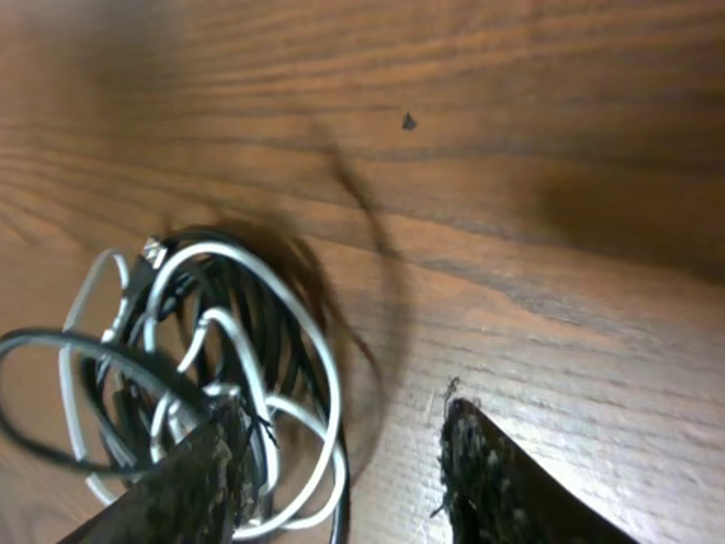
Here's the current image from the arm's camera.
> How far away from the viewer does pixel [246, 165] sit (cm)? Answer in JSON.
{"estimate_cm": 21.0}
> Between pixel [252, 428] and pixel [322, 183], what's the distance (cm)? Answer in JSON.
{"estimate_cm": 9.9}
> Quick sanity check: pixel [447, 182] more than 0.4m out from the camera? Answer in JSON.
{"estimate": false}
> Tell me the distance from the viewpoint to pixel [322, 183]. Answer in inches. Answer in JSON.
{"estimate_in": 7.4}
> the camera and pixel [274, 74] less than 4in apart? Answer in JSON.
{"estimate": false}
